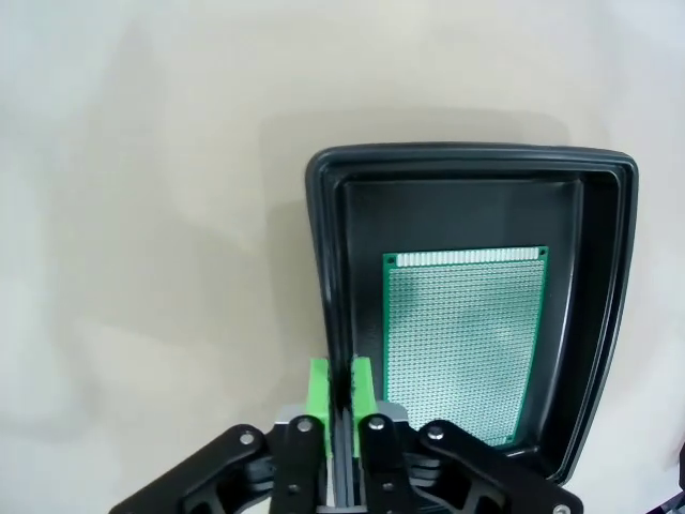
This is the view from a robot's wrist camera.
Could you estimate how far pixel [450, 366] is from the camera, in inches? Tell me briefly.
Pixel [450, 366] lies at roughly 7.1 inches from the camera.
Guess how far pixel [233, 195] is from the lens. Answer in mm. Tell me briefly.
Seen from the camera, pixel [233, 195] lies at a depth of 153 millimetres.
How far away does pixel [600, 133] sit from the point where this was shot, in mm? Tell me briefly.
In this image, the depth of pixel [600, 133] is roughly 155 millimetres.
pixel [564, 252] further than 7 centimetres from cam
Yes.
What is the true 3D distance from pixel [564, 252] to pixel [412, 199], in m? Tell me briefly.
Pixel [412, 199] lies at a distance from pixel [564, 252] of about 0.083 metres.
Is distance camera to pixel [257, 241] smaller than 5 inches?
No.
